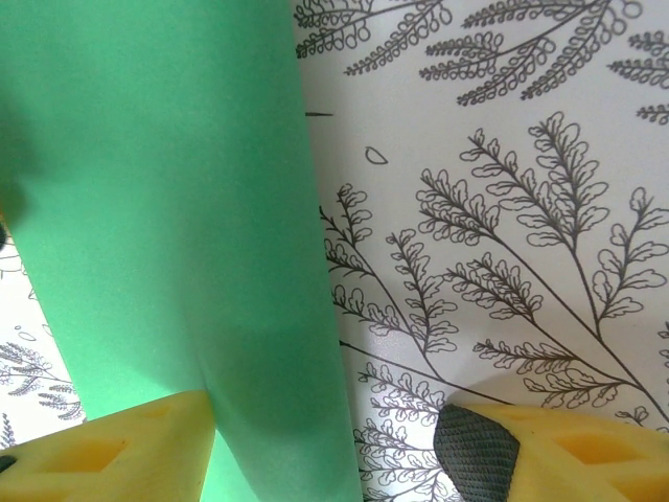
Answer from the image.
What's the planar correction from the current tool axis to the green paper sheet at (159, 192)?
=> Left 0.035 meters, up 0.049 meters.
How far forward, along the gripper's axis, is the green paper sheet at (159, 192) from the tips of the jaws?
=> ~0.005 meters.
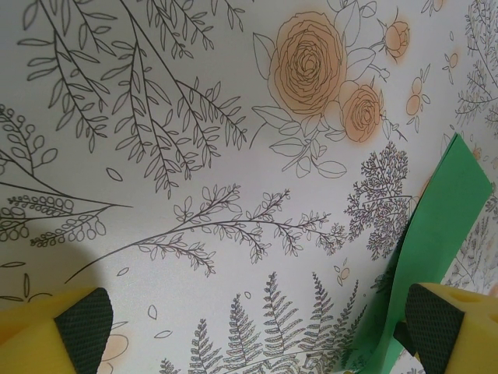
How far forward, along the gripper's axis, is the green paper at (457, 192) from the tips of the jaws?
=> ~0.135 meters.
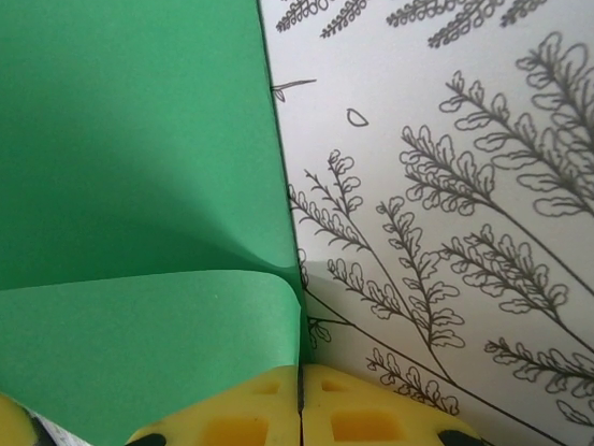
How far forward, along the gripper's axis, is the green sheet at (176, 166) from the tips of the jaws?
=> ~0.021 meters.
